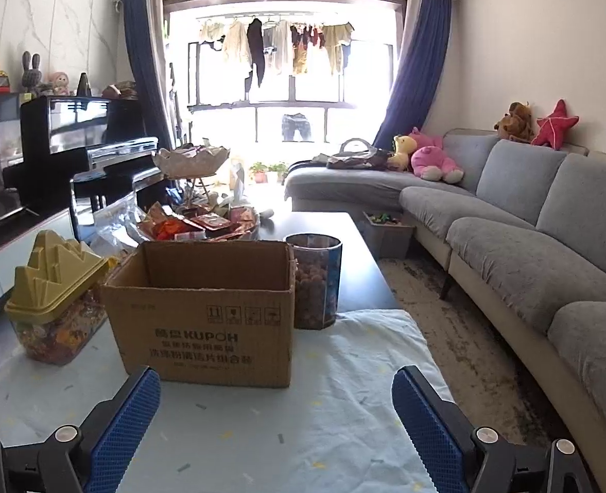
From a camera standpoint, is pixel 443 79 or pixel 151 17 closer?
pixel 151 17

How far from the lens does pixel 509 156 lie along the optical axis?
1666mm

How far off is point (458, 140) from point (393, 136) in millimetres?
605

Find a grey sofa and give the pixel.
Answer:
(555,242)

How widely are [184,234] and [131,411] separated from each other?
23.11 inches

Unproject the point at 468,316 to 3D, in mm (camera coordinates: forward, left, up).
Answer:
(1282, -759, -297)

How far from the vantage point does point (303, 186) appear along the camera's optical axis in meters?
2.05

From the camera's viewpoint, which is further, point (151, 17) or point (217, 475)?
point (151, 17)

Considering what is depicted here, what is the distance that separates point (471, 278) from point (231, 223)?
0.95 m

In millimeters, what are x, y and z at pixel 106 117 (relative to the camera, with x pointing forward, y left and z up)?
(2031, 1524, 1080)

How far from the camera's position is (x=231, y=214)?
2.451ft

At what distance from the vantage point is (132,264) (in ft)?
1.34

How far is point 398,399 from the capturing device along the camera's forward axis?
0.333 feet

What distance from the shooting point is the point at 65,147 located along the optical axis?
1.52m

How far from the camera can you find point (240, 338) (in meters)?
0.35

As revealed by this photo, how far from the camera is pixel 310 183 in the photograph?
203.5 cm

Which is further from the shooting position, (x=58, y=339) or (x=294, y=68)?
(x=294, y=68)

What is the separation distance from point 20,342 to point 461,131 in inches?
122.29
